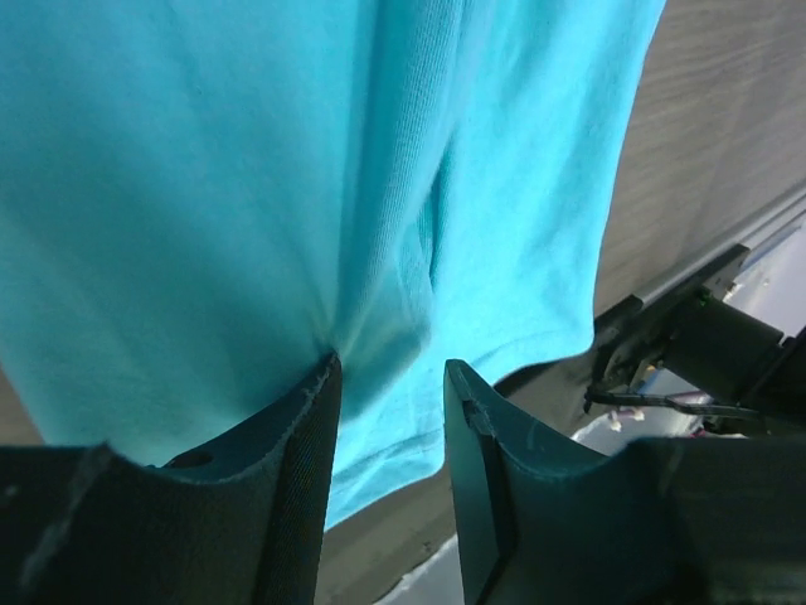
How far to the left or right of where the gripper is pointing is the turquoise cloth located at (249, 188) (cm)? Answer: 2.9 cm left, more or less.
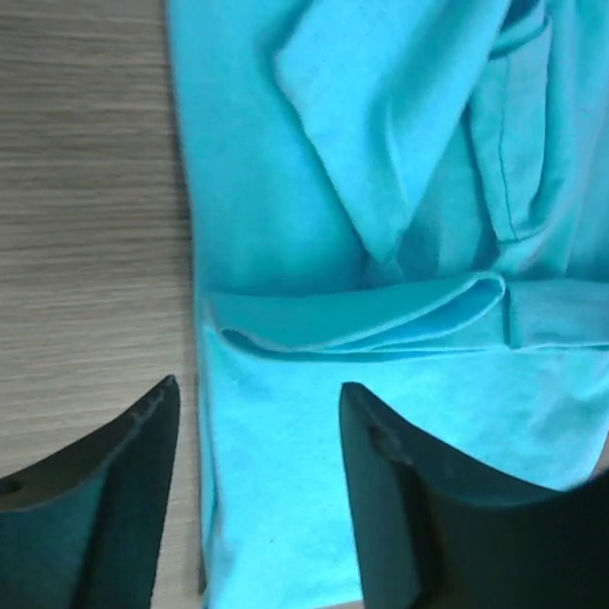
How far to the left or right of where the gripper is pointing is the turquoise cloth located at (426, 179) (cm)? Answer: 5.8 cm right, more or less.
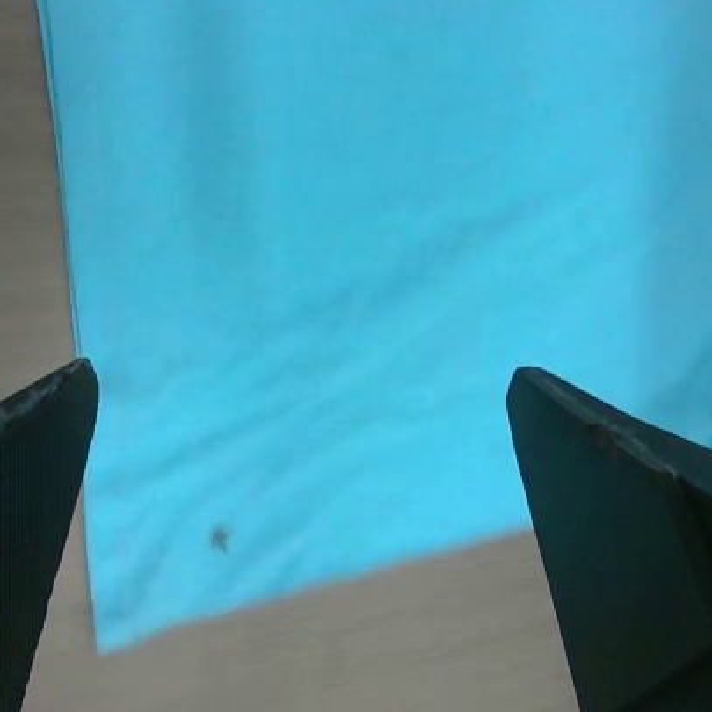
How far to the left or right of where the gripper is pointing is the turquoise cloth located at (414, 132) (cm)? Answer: 5.2 cm right, more or less.
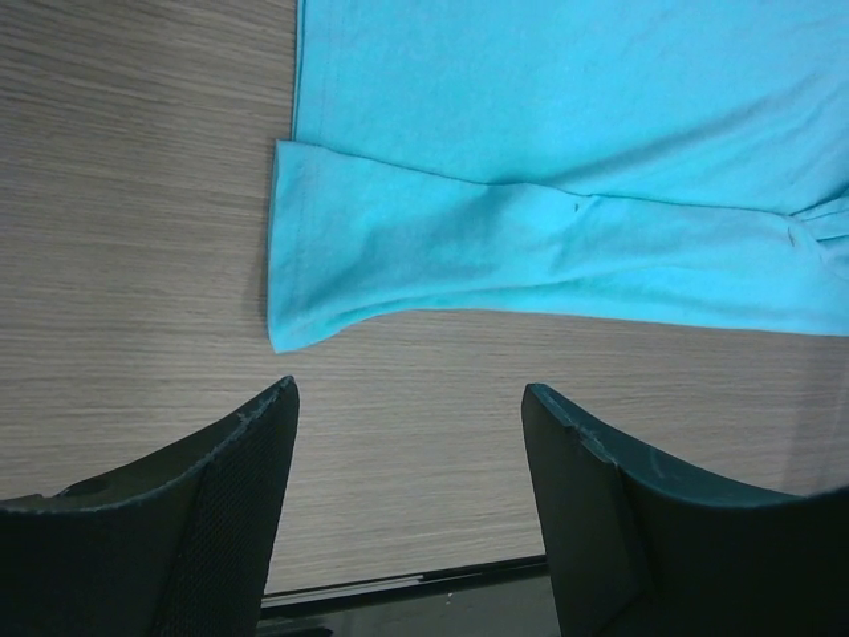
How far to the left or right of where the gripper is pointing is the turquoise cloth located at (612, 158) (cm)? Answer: 12.3 cm right, more or less.
